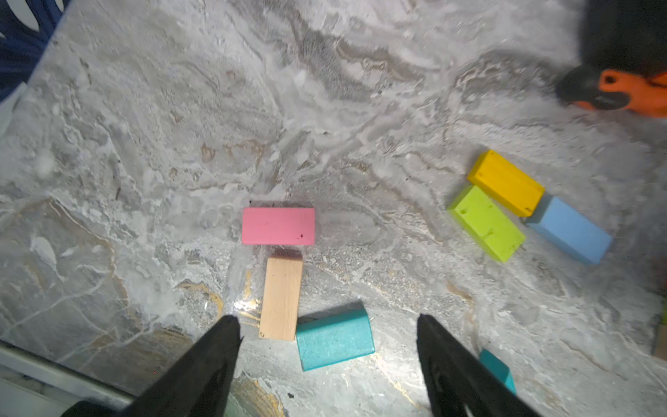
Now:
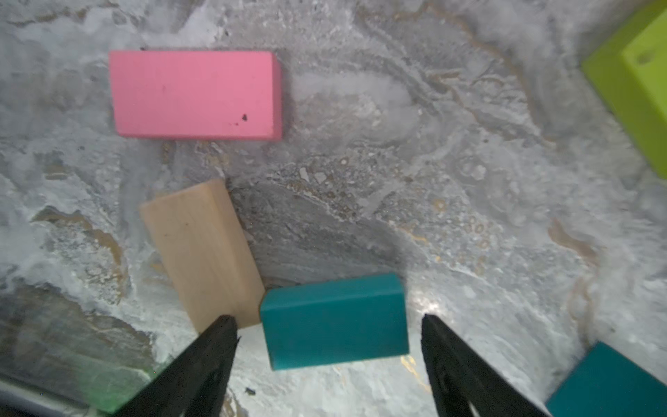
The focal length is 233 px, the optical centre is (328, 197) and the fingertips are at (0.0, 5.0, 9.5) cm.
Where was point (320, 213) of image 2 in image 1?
[333, 279]
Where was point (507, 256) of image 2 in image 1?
[429, 300]
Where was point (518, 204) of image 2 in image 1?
[430, 272]
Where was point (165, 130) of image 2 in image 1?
[264, 241]
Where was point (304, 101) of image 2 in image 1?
[325, 224]
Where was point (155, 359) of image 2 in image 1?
[233, 376]
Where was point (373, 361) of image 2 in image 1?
[363, 367]
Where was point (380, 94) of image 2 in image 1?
[360, 221]
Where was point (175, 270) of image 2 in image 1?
[269, 303]
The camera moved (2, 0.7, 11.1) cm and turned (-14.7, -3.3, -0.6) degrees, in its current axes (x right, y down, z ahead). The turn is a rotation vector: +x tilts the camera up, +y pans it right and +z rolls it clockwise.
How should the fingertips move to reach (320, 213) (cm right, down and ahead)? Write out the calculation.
In image 1: (333, 279)
Lens distortion: small
Corrected for the turn = (333, 279) rotated by (14.7, 3.3, 0.6) degrees = (345, 216)
Disparity in x = 345 - 320 = 25 px
Pixels from centre = 345 - 328 = 17 px
Depth = (focal length · move right - pixels from centre · move ahead) / disparity = (233 · 2 - 17 · 11.1) / 25 = (466 - 188.7) / 25 = 277.3 / 25 = 11.1 cm
Right of the camera = (x - centre x) · depth / focal length = (320 - 328) · 11.1 / 233 = -0.4 cm
Down from the camera = (y - centre y) · depth / focal length = (213 - 197) · 11.1 / 233 = 0.8 cm
Offset = (right, down, depth) - fingertips = (-0.4, 0.8, 11.1) - (0.0, 5.0, 9.5) = (-0.4, -4.2, 1.6) cm
Between the fingers? no
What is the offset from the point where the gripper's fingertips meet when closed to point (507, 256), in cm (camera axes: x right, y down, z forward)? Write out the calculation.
In image 1: (429, 300)
Lens distortion: small
Corrected for the turn = (429, 300) rotated by (14.7, 3.3, 0.6) degrees = (436, 237)
Disparity in x = 436 - 507 = -71 px
Pixels from centre = 436 - 328 = 108 px
Depth = (focal length · move right - pixels from centre · move ahead) / disparity = (233 · 2 - 108 · 11.1) / (-71) = (466 - 1198.8) / (-71) = -732.8 / (-71) = 10.3 cm
Right of the camera = (x - centre x) · depth / focal length = (507 - 328) · 10.3 / 233 = 7.9 cm
Down from the camera = (y - centre y) · depth / focal length = (256 - 197) · 10.3 / 233 = 2.6 cm
Offset = (right, down, depth) - fingertips = (7.9, 2.6, 10.3) - (0.0, 5.0, 9.5) = (7.9, -2.4, 0.8) cm
Between the fingers? no
